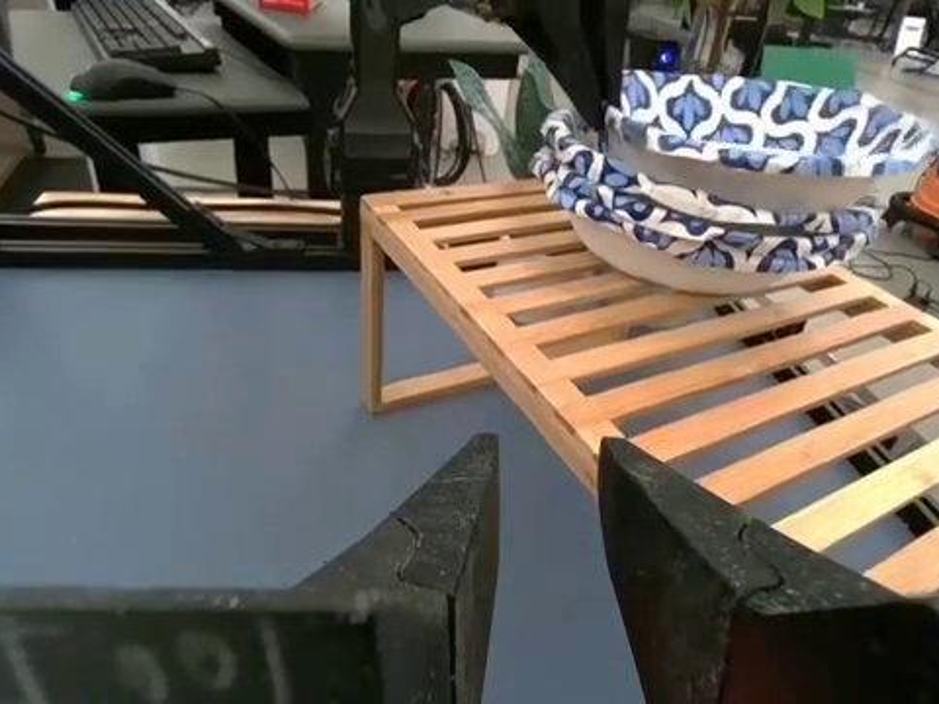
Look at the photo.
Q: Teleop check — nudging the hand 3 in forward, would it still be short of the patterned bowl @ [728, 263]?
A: Yes
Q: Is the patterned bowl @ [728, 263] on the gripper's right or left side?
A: right
